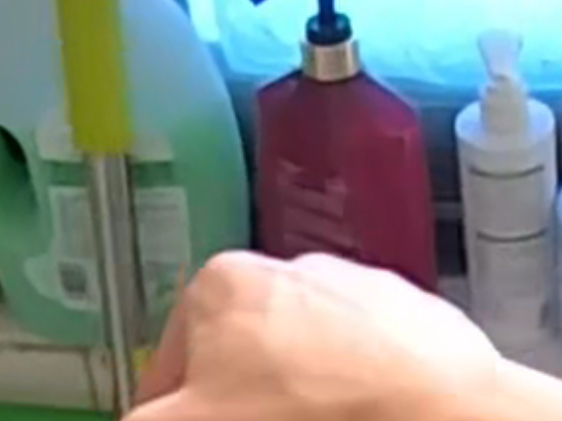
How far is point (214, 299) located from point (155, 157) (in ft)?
1.624

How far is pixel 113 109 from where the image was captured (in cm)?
82.2

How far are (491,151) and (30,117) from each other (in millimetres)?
254

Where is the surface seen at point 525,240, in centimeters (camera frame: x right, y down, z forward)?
(13.7, 1.7, 86.6)

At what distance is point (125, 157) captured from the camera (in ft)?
2.779

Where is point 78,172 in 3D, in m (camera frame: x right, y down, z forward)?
(-0.110, -0.021, 0.867)

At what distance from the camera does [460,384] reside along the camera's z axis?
32.0cm

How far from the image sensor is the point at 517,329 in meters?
0.897

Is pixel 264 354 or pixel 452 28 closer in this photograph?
pixel 264 354

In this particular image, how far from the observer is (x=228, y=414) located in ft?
1.120

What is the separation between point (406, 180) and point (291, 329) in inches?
19.12

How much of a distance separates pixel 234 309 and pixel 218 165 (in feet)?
1.725

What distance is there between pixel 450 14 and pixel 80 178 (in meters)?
0.234

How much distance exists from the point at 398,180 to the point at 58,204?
193 millimetres

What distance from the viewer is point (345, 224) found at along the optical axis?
0.842 m

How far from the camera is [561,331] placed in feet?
2.927

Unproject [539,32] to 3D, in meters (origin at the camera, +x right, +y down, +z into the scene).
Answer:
(0.150, -0.104, 0.898)

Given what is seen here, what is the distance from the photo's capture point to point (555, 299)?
0.884 metres

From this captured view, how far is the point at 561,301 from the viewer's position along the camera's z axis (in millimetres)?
879
